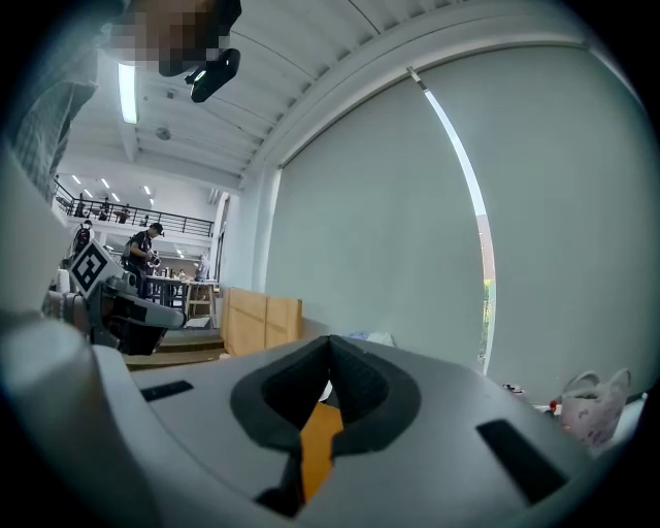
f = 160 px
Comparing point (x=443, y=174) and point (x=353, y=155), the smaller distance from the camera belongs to point (x=443, y=174).
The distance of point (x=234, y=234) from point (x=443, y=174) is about 271.6 centimetres.
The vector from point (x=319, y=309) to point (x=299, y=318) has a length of 22.9 centimetres.
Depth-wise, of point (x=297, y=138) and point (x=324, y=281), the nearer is point (x=324, y=281).
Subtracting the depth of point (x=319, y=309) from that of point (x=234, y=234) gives 125.0 centimetres.
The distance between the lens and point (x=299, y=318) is 87.0 centimetres.
